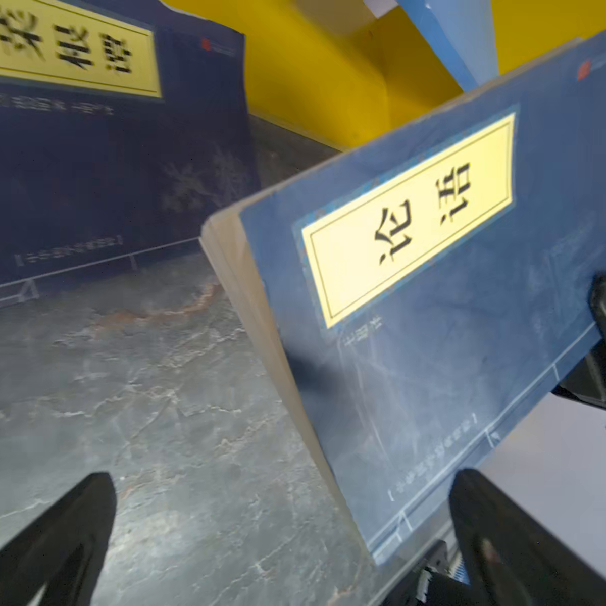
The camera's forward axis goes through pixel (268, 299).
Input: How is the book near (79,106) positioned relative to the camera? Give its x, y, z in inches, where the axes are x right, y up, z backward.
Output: (-3.7, 3.4, -6.4)
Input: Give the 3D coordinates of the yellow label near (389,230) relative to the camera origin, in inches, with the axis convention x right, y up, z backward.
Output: (1.5, 0.8, -4.4)
